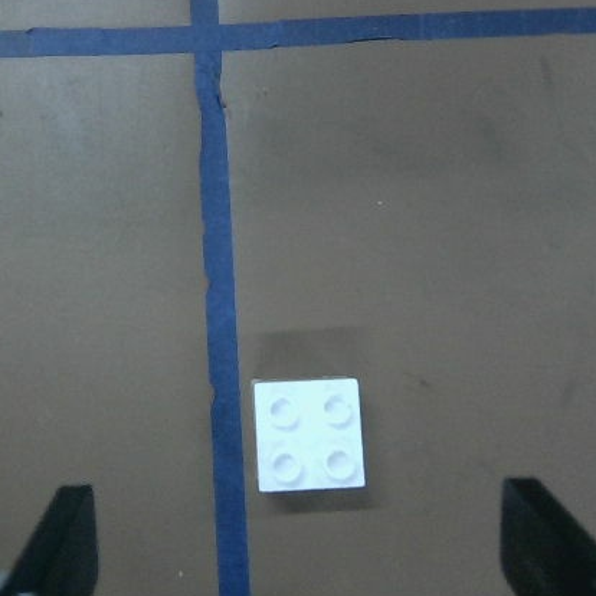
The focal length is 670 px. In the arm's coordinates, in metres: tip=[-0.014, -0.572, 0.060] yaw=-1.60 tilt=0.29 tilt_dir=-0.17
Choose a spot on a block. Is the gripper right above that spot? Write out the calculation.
Block: at (307, 419)
Going straight down, the gripper lands at: (279, 474)
Gap right in the image ~ 0.010 m
Gap up in the image ~ 0.016 m
Image right, in the arm's axes = (cos(yaw), sin(yaw)) = (cos(-1.60), sin(-1.60)) = (-0.029, -1.000)
Image up, in the arm's axes = (-sin(yaw), cos(yaw)) = (1.000, -0.029)
Move = gap right * image right + gap up * image up = 0.010 * (-0.029, -1.000) + 0.016 * (1.000, -0.029) = (0.016, -0.010) m
New position = tip + move = (-0.014, -0.572) + (0.016, -0.010) = (0.002, -0.582) m
Distance to move = sqrt(0.016**2 + (-0.010)**2) = 0.019 m
Lined up (within 0.02 m)? 0.019 < 0.02, so yes
